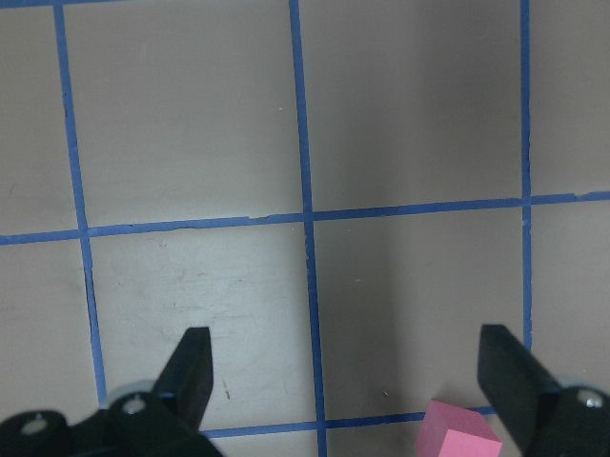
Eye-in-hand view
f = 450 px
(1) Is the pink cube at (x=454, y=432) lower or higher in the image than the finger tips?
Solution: Lower.
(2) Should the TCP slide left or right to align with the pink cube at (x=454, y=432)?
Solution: Right.
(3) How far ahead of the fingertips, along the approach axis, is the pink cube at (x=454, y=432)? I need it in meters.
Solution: Approximately 0.247 m.
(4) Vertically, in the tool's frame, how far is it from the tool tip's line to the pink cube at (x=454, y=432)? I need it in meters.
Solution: 0.222 m down.
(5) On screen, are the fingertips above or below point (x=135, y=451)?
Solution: Above.
